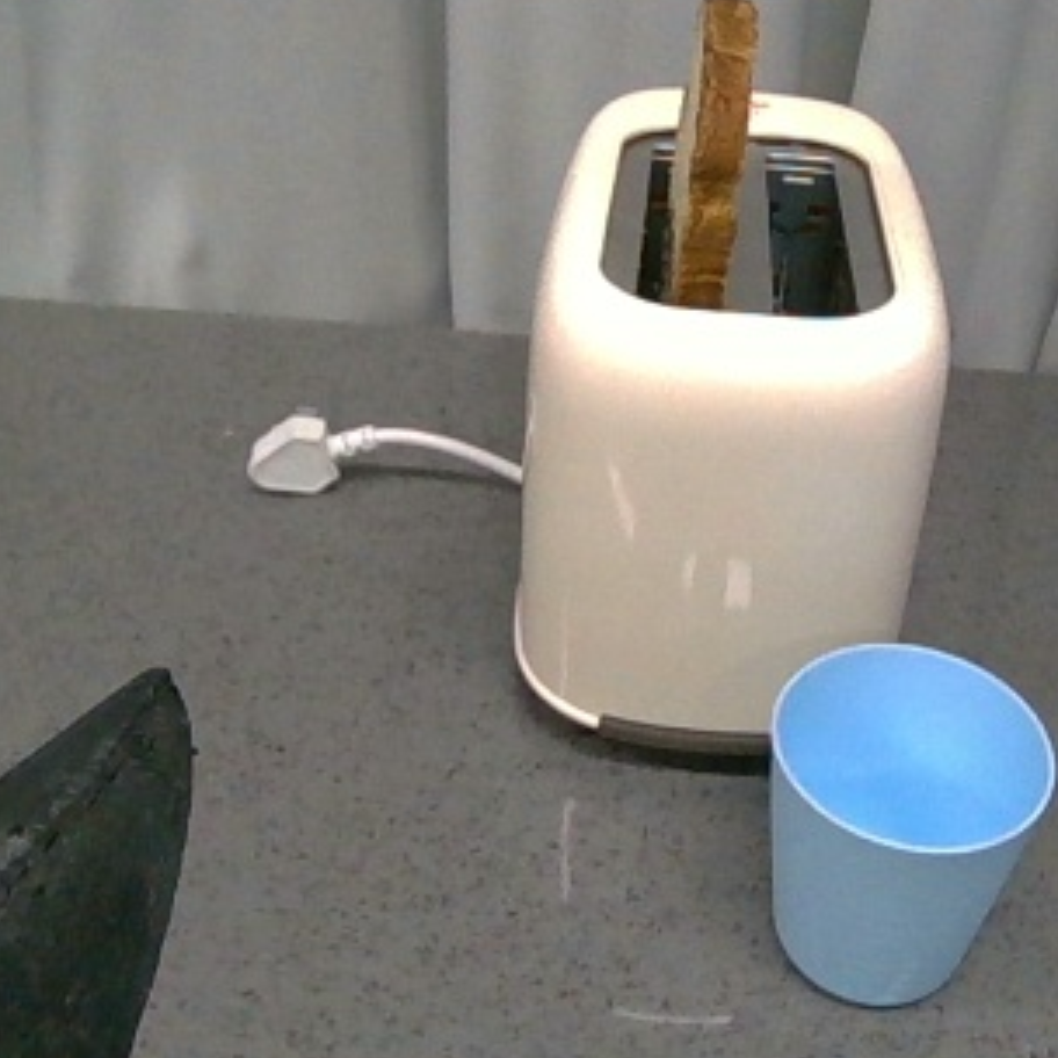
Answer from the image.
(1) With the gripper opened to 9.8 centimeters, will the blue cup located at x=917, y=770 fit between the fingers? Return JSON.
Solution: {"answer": true}
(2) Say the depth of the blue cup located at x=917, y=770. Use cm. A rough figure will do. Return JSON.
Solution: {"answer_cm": 43}
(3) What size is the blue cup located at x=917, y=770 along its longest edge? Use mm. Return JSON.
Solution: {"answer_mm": 100}
